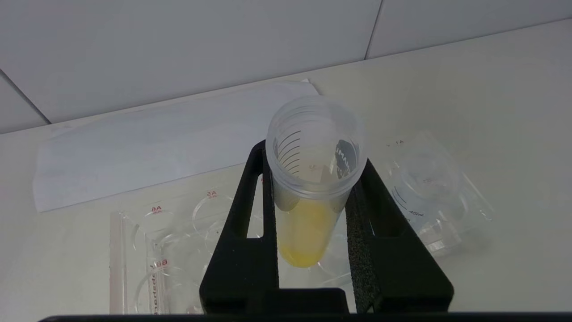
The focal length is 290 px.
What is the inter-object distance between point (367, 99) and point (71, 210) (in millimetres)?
334

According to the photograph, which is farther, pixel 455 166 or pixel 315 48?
pixel 315 48

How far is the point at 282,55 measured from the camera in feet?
1.16

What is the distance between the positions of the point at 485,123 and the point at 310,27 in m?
0.24

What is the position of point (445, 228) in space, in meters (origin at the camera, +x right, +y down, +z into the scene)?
(0.147, 0.063, 0.260)

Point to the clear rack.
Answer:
(147,250)

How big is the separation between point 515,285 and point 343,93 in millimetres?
250

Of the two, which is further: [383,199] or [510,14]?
[510,14]

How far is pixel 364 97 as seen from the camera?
35.5cm

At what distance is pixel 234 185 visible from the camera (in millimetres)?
280

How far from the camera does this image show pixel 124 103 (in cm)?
33.4

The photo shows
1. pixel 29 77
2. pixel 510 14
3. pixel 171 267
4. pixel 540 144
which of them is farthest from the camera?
pixel 510 14

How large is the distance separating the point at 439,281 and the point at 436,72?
1.292ft

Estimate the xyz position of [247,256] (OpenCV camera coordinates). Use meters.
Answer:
(-0.009, 0.025, 0.074)

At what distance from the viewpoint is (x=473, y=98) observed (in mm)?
362

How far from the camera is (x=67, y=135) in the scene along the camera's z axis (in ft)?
0.98

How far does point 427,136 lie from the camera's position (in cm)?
32.2

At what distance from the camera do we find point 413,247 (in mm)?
74

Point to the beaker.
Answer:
(424, 183)
